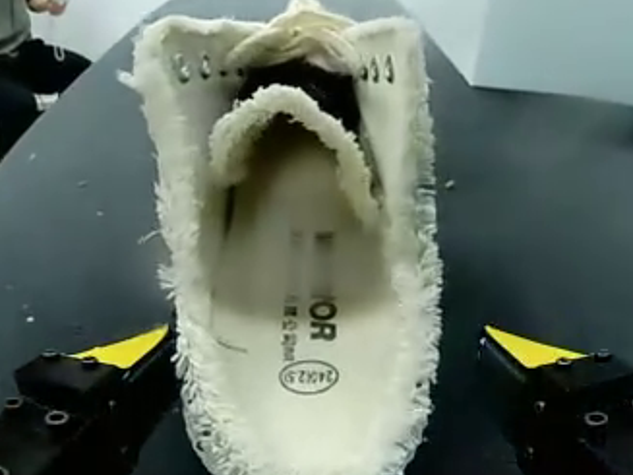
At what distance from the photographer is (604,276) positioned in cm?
17.2

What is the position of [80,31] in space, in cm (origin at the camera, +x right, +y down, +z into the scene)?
(-100.4, -82.3, 134.3)

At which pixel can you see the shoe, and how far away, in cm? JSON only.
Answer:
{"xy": [301, 293], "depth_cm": 13.8}

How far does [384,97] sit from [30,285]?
0.585ft

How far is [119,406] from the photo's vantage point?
0.076 meters

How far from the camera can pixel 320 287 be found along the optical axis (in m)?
0.139

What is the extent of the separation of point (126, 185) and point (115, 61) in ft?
0.738

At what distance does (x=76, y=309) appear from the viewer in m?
0.155

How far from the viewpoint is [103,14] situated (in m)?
1.302

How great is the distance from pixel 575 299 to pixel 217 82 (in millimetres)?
185

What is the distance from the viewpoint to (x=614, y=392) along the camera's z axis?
0.207 feet

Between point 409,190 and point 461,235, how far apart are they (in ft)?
0.315

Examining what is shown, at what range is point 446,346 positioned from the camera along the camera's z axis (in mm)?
151

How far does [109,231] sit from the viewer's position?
0.189 metres

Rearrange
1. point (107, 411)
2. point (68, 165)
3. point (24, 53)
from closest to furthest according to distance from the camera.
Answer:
point (107, 411)
point (68, 165)
point (24, 53)

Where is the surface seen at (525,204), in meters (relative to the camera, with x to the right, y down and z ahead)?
(0.119, -0.017, 0.211)

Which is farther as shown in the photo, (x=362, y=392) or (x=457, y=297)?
(x=457, y=297)

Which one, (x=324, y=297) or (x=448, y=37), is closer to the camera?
(x=324, y=297)
